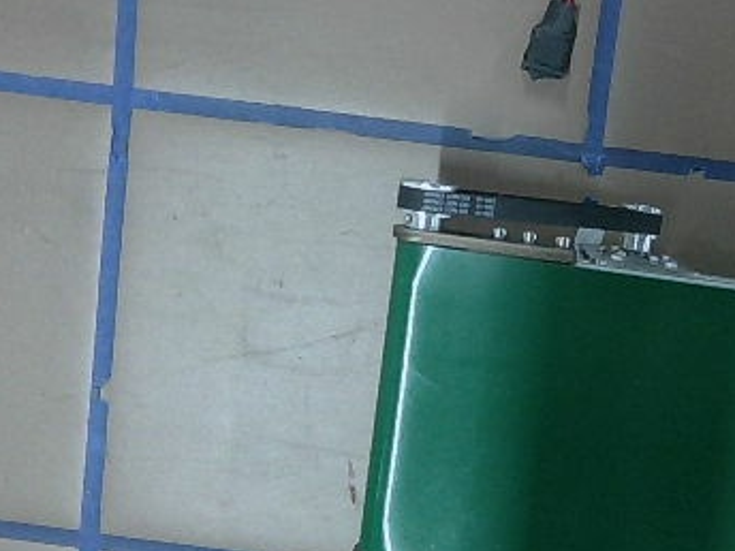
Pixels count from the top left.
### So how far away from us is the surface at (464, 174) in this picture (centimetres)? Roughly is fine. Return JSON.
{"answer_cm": 50}

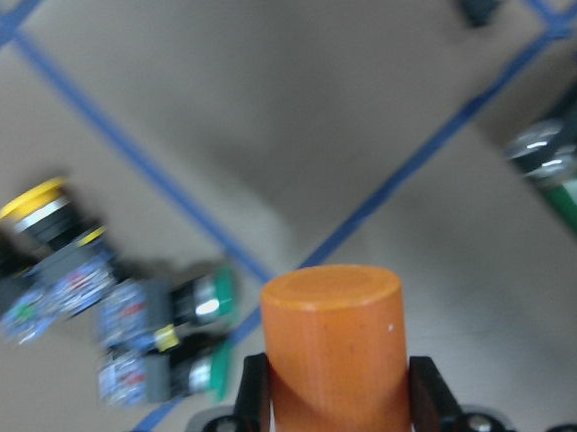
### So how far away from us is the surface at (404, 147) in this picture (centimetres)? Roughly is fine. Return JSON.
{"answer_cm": 30}

